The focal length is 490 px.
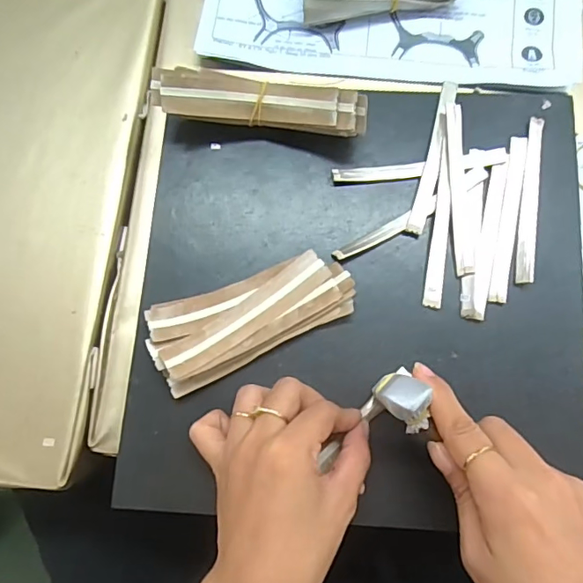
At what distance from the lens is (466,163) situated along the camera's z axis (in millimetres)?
347

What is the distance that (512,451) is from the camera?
0.841ft

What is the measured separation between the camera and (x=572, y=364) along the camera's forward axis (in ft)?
1.063

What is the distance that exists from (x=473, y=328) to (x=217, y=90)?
0.237 meters

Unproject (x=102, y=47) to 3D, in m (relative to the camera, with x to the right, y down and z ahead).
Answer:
(-0.155, -0.200, 0.404)

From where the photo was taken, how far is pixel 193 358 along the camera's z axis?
1.022ft

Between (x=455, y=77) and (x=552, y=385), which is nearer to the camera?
(x=552, y=385)

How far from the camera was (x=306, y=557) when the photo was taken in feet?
0.790

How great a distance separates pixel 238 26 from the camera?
1.323 feet

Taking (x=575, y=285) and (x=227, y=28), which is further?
(x=227, y=28)

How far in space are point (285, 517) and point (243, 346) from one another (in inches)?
4.35

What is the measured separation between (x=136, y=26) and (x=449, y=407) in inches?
15.06

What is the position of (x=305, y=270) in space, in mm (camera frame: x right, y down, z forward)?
(9, -14, 331)

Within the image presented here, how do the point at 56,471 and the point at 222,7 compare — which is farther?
the point at 222,7

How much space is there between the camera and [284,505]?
243 mm

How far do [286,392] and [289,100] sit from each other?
195 mm

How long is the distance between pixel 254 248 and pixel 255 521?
17.6 cm

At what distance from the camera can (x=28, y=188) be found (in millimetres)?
377

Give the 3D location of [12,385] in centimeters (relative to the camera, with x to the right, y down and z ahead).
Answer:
(-19.6, 6.6, 34.6)

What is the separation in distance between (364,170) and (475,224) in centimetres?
8.6

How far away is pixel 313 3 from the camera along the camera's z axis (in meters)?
0.382
